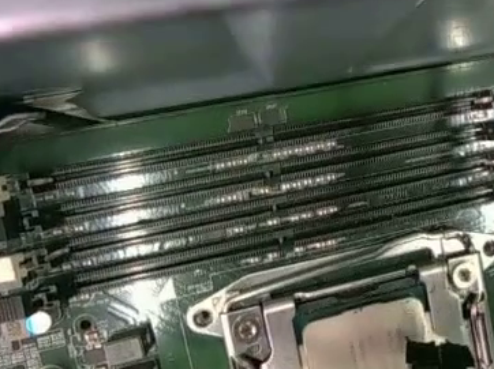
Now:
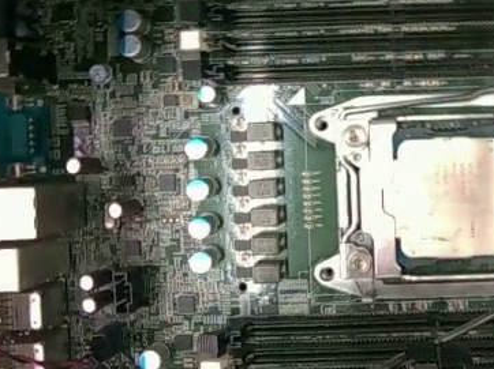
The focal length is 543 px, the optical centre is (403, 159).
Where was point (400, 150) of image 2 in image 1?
[305, 333]
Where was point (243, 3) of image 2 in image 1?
[69, 193]
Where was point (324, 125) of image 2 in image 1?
[205, 319]
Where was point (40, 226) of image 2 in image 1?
out of view
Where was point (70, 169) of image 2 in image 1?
out of view
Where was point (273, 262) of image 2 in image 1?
out of view
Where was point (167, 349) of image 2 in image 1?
out of view
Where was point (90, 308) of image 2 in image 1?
out of view
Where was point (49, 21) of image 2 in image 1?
out of view
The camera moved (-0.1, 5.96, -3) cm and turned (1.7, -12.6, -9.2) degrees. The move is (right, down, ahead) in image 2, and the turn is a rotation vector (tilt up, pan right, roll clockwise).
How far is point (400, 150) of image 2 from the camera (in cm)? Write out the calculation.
In image 1: (305, 333)
Lens distortion: small
Corrected for the turn = (305, 333) rotated by (-1.7, 12.6, 9.2) degrees = (397, 339)
Shift in y = 339 − 150 = 189 px
Pixels from centre = 339 − 159 = 180 px
Depth = (focal length × move down − pixels from centre × move ahead) / shift = (543 × 5.96 − 180 × (-3)) / 189 = (3236.28 − (-540)) / 189 = 3776.28 / 189 = 20.0 cm
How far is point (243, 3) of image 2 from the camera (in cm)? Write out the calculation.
In image 1: (69, 193)
Lens distortion: small
Corrected for the turn = (69, 193) rotated by (-1.7, 12.6, 9.2) degrees = (213, 165)
Shift in y = 165 − 3 = 162 px
Pixels from centre = 165 − 159 = 6 px
Depth = (focal length × move down − pixels from centre × move ahead) / shift = (543 × 5.96 − 6 × (-3)) / 162 = (3236.28 − (-18)) / 162 = 3254.28 / 162 = 20.1 cm
